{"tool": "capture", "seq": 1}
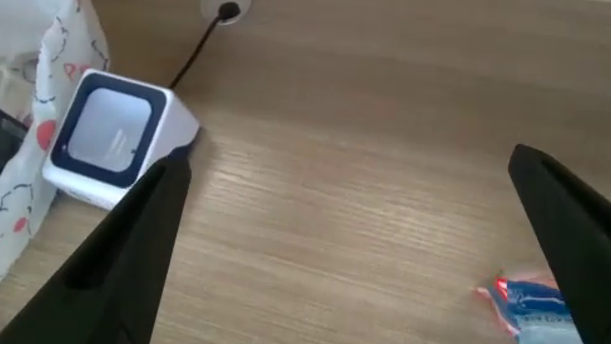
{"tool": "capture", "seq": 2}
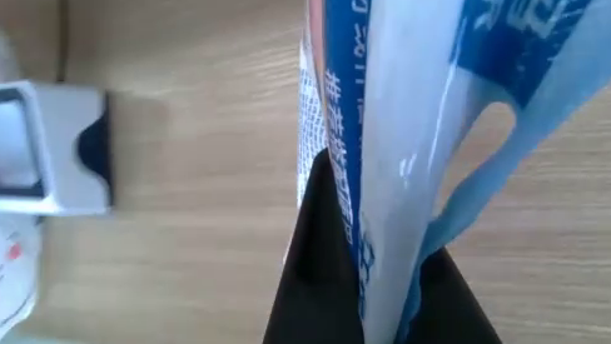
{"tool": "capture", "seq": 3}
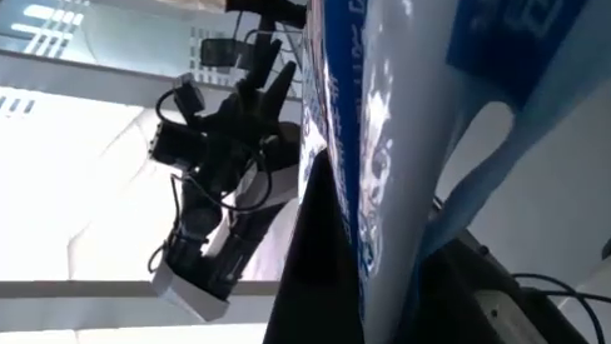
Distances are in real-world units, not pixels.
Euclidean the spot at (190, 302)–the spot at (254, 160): 0.279m
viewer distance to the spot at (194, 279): 0.684m
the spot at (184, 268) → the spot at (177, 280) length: 0.023m
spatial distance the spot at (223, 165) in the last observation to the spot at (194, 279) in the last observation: 0.226m
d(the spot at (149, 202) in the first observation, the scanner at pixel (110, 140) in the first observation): 0.289m
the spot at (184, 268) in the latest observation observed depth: 0.672m
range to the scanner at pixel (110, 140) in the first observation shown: 0.355m
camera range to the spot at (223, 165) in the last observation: 0.580m
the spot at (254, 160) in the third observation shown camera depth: 0.587m
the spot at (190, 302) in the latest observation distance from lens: 0.682m
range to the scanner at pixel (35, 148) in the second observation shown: 0.327m
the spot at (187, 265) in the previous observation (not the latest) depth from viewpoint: 0.345m
